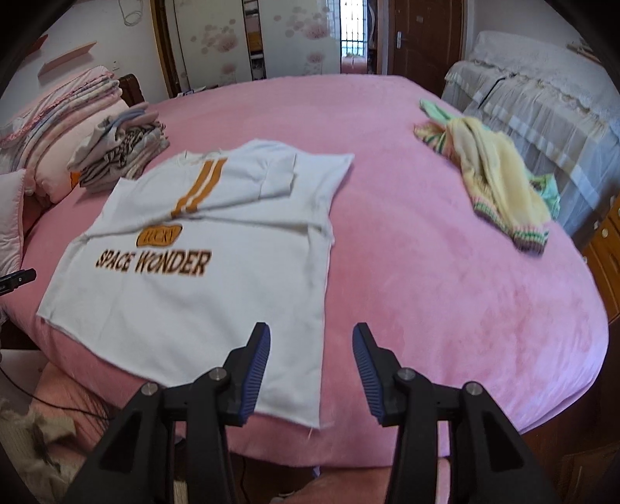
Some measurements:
Prompt: Range to the point at [461, 274]?
A) 0.046 metres
B) 0.078 metres
C) 0.225 metres
D) 0.133 metres
Response: C)

Prompt: Range to the point at [129, 279]?
A) 0.245 metres
B) 0.132 metres
Response: A)

Prompt: Range to the point at [178, 141]?
A) 2.285 metres
B) 0.550 metres
C) 1.121 metres
D) 0.270 metres
Response: B)

Prompt: Range to the point at [313, 210]?
A) 0.408 metres
B) 0.273 metres
Response: B)

